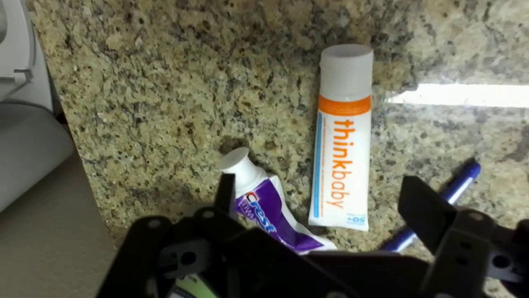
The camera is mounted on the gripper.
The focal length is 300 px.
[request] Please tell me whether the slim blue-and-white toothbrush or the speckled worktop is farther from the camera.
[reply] The speckled worktop
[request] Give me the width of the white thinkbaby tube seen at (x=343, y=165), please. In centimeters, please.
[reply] 4.0 cm
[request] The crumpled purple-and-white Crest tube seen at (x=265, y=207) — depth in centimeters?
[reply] 26.2 cm
